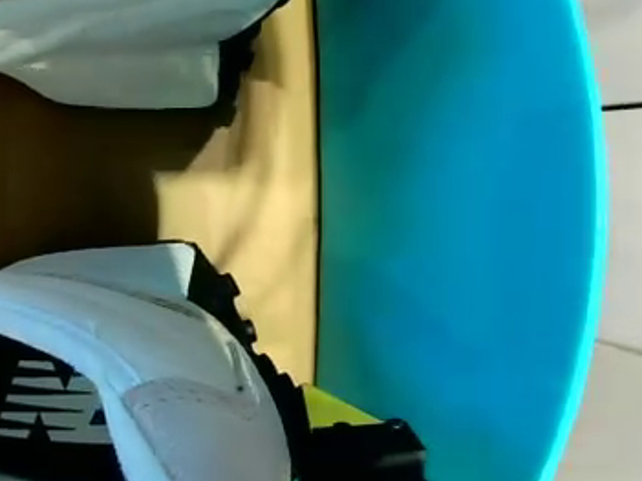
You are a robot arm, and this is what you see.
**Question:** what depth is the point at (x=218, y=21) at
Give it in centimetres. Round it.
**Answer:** Approximately 10 cm

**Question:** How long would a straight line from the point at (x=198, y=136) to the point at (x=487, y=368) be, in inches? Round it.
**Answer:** Approximately 6 in

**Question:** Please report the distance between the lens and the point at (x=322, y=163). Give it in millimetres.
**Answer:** Approximately 186 mm

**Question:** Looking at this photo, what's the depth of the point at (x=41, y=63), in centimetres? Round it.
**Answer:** Approximately 8 cm

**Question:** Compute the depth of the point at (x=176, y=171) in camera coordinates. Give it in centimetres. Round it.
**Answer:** Approximately 16 cm

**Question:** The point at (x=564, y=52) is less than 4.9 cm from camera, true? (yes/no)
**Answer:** No

